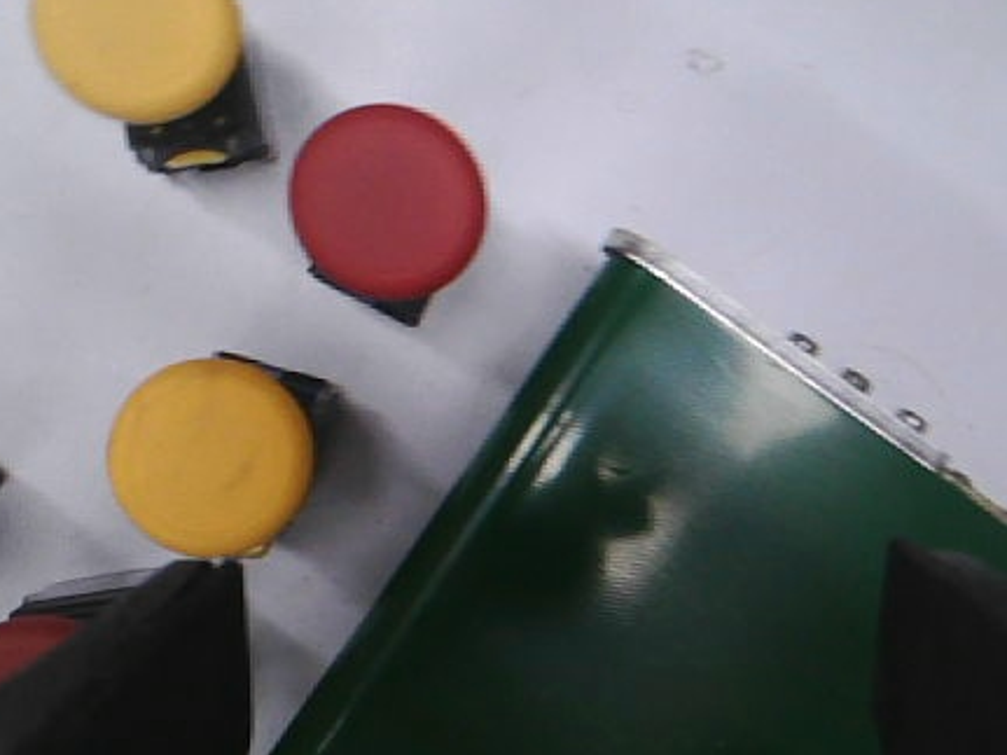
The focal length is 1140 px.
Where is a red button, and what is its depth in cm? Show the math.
Position in the image: (389, 204)
Edges: (298, 157), (478, 252)
Span in pixels = √((478 − 298)² + (252 − 157)²) = 204 px
Physical span ≈ 3.9 cm
Depth = focal length × physical span / span in pixels = 1140 × 3.9 / 204 = 21.8 cm
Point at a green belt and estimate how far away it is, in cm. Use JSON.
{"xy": [702, 559], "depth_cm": 23.2}
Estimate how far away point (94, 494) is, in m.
0.285
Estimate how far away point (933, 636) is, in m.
0.107
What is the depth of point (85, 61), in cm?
21.5
